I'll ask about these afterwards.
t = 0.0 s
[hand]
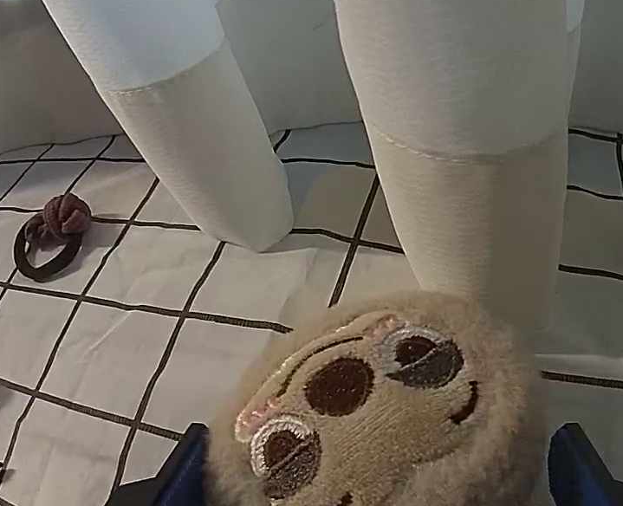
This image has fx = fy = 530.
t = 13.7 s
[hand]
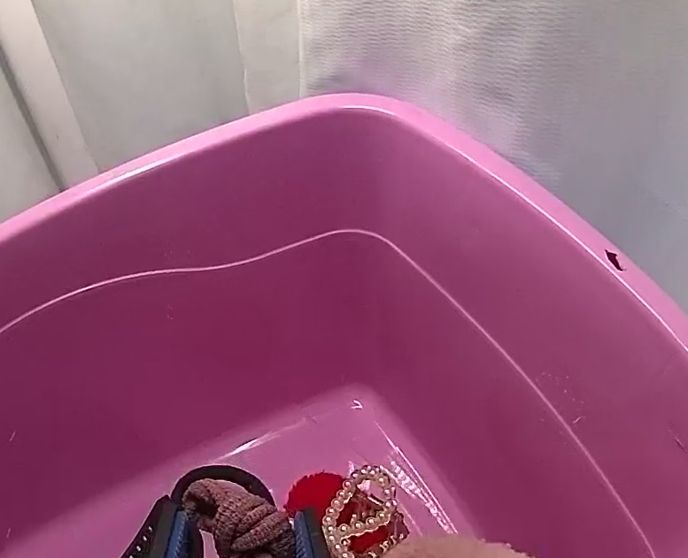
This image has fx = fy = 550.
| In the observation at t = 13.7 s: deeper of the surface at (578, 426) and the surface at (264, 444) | The surface at (264, 444). |
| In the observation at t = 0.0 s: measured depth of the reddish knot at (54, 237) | 8.0 inches. |
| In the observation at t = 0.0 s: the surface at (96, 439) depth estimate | 5.7 inches. |
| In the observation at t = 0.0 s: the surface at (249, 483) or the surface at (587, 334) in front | The surface at (249, 483). |
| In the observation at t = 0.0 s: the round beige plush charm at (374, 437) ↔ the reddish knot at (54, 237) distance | 6.6 inches. |
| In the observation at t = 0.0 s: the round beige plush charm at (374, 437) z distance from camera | 3.7 inches. |
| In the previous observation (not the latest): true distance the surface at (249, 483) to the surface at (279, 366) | 1.0 inches. |
